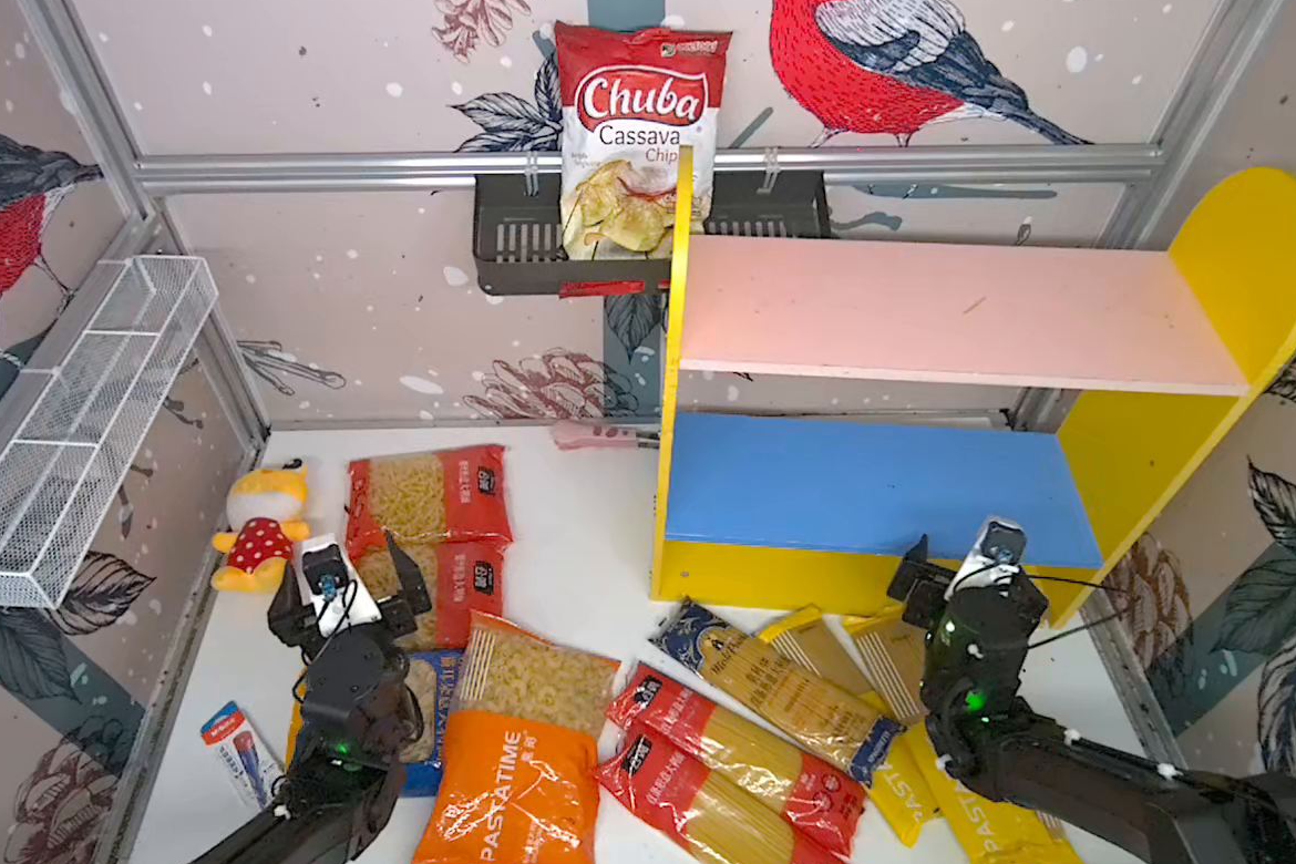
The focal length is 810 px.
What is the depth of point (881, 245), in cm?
84.6
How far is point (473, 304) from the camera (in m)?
1.130
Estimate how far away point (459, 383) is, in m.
1.235
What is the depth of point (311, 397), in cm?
123.7
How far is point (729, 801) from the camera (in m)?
0.833
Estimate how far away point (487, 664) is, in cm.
89.1
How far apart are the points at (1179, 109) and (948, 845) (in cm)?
84.4
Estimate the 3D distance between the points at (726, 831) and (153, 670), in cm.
72.5
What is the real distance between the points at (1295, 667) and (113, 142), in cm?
135.3
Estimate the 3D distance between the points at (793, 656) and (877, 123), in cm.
63.6
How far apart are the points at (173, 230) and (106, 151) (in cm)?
11.8
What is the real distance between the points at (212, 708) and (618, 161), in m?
0.776
